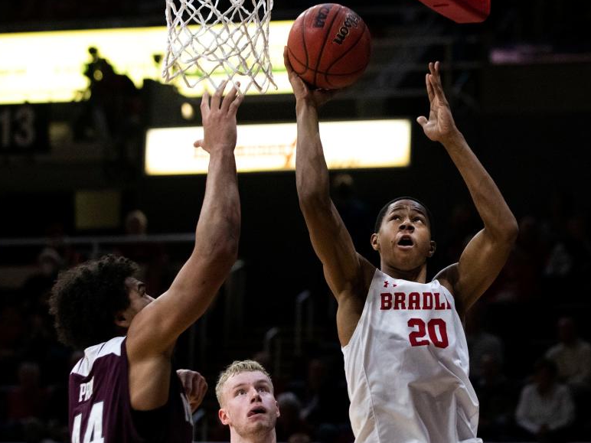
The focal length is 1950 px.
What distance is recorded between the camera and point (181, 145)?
2567 centimetres

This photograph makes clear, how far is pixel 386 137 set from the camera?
2465 cm

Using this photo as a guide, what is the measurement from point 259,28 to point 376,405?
198cm

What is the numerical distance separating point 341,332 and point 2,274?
1977 centimetres

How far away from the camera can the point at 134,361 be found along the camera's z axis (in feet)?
20.2

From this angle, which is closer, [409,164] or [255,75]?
[255,75]

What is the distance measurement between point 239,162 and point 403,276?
17.5m

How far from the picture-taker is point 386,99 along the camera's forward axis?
24686mm

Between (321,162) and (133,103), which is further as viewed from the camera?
(133,103)

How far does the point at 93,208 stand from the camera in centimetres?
3122

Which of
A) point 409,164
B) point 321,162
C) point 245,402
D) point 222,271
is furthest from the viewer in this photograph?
point 409,164

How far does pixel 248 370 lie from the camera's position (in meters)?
9.63

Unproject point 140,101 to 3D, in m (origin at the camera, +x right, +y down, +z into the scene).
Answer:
(-2.00, -1.55, 25.22)

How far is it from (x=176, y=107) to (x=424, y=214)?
17485mm

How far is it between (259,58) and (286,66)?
1.42 feet

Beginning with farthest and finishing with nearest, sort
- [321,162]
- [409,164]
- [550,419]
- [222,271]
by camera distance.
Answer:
[409,164] > [550,419] > [321,162] > [222,271]

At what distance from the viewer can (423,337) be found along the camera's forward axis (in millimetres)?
7430

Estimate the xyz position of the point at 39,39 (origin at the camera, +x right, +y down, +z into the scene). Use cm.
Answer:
(-369, -262, 2813)

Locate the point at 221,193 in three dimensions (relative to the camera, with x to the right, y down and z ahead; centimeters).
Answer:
(-23, -9, 618)

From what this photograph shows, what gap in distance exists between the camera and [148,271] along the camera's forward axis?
20674 mm

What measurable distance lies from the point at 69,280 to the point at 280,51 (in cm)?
1845

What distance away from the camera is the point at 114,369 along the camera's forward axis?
6173mm
